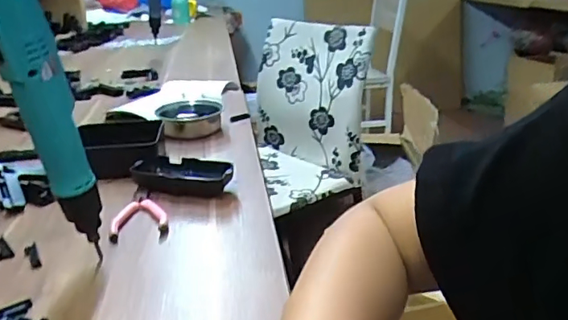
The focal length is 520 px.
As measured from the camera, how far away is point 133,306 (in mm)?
390

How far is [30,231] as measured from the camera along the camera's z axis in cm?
51.4

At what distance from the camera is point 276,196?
1.266m

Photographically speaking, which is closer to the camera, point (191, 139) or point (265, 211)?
point (265, 211)

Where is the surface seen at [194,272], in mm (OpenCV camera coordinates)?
(-76, 95, 437)

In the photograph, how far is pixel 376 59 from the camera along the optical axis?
7.536 feet

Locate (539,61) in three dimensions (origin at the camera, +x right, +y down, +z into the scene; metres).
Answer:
(1.233, -0.476, 2.501)

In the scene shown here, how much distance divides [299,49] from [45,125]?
1141mm

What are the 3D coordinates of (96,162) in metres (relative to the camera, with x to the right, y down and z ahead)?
(-0.219, 0.002, 0.606)

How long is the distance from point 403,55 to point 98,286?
7.569 ft

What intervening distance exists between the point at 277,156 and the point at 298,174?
0.147m

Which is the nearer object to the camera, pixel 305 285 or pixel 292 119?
pixel 305 285

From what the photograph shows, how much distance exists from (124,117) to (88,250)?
0.365 metres

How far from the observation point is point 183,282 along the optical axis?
42.1 centimetres

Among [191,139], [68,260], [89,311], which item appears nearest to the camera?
[89,311]

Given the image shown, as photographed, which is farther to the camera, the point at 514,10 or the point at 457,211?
the point at 514,10

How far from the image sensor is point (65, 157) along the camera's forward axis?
1.293 feet

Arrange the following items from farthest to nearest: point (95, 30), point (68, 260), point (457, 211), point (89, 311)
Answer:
point (95, 30)
point (68, 260)
point (89, 311)
point (457, 211)

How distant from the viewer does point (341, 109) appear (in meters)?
1.348

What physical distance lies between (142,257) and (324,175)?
95.8 cm

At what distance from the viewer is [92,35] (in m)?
1.725

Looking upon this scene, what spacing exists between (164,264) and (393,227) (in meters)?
0.213

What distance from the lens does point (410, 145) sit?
1.849 metres
